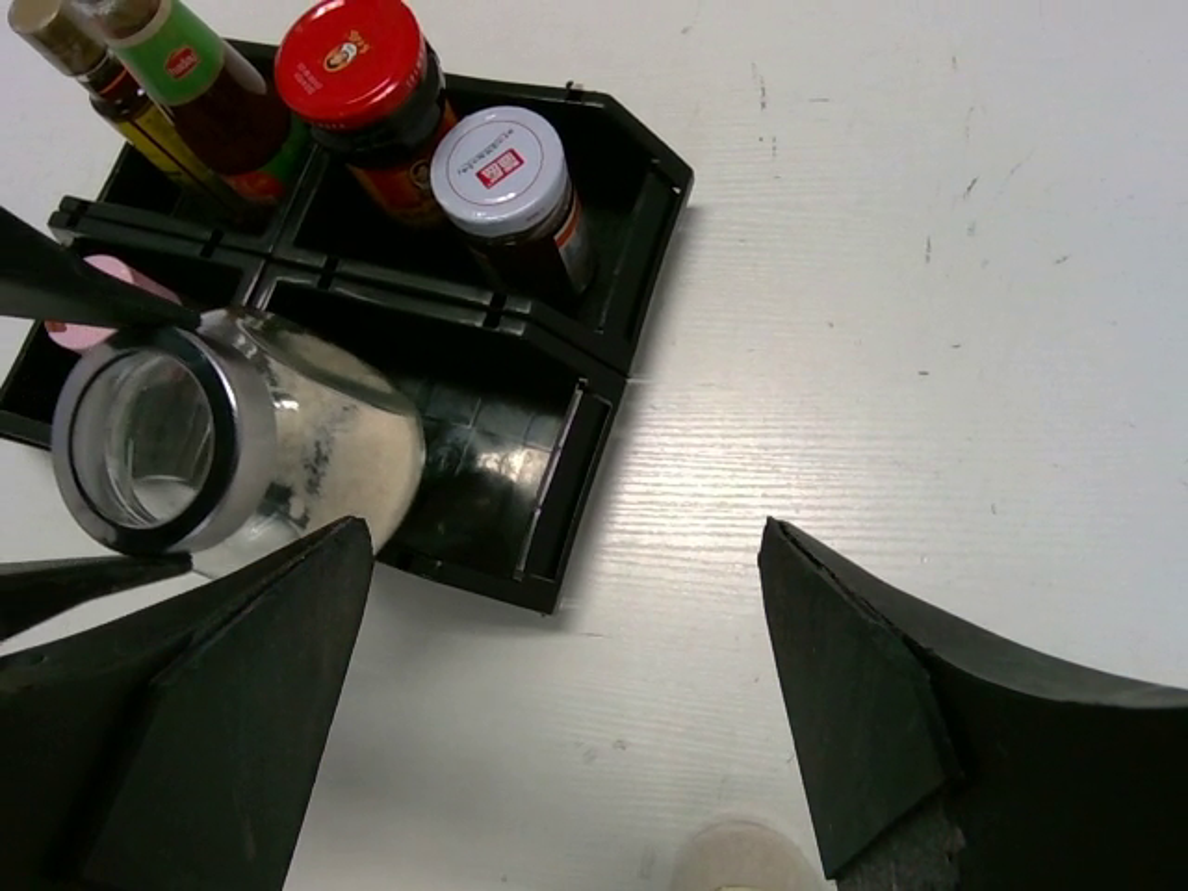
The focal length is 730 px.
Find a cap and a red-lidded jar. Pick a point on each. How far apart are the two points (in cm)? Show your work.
Cap: pixel (502, 177), depth ≈ 32.1 cm
Red-lidded jar: pixel (361, 78), depth ≈ 29.9 cm
Gap across the image ≈ 6.5 cm
Depth gap = 32.1 - 29.9 = 2.2 cm
Distance = √(gap across the image² + depth gap²) = √(6.5² + 2.2²) = 6.9 cm
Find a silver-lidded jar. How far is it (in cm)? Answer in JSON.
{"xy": [229, 437], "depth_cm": 20.4}
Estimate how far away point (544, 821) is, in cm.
34.0
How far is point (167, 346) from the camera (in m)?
0.210
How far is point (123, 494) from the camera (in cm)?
22.2
